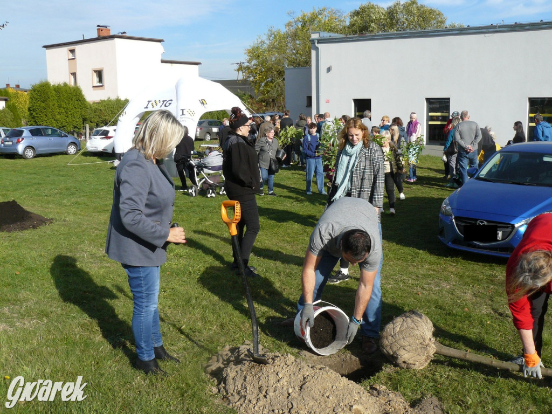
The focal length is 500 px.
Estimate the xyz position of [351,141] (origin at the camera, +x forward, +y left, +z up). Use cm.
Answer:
(586, -88, 76)

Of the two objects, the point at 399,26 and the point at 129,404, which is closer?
the point at 129,404

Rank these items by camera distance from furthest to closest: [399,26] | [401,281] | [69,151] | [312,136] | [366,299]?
[399,26] > [69,151] > [312,136] > [401,281] > [366,299]

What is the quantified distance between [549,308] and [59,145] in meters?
24.8

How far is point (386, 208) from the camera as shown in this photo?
1162 cm

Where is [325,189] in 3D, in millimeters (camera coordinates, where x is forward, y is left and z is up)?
(14117, -1384, 492)

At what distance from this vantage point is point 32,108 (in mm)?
33156

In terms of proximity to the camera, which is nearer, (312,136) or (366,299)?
(366,299)

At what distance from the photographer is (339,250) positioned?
162 inches

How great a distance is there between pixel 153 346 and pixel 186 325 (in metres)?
1.10

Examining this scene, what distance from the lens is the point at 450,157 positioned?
1421 centimetres

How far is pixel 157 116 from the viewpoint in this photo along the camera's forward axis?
11.6 feet

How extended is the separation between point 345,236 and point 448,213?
15.2 feet

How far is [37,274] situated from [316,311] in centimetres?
381

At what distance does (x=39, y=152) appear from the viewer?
24.8m

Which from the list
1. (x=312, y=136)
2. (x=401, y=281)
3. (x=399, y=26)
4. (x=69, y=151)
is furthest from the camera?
(x=399, y=26)

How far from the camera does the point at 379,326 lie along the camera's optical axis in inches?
186

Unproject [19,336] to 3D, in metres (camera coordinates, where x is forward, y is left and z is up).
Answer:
(4.46, 2.28, -1.15)

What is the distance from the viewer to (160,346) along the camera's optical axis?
421 centimetres

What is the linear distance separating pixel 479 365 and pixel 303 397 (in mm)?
1750

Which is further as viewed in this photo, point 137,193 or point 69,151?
point 69,151

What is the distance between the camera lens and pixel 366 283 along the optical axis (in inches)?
163

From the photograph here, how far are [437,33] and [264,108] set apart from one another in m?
28.5
